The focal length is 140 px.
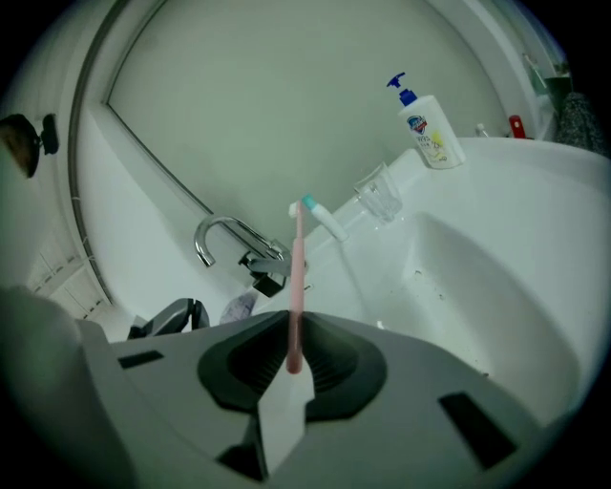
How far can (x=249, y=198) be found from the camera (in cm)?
56.7

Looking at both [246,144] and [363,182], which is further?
[246,144]

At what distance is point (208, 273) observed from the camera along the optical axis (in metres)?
0.546

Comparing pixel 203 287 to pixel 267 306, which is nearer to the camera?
pixel 267 306

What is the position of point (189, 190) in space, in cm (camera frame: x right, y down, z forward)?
(-52.8, -25.9, 57.1)

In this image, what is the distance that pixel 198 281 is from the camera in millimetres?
588

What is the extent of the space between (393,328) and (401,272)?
0.113 m

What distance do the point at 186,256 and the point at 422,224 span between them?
30.26 inches

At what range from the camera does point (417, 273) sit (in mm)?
245

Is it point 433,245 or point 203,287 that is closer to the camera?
point 433,245

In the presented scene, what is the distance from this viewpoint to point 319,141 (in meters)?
0.439

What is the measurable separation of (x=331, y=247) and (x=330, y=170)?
31.5cm

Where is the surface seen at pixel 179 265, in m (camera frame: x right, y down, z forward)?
(-0.556, 0.095, 0.556)

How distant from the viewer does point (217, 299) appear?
2.064 feet

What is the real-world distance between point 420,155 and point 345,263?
11.93 inches

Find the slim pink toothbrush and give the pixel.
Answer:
(298,271)

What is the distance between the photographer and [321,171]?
489 millimetres

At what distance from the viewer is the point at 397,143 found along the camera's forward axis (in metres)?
0.399

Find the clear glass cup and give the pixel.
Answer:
(379,194)
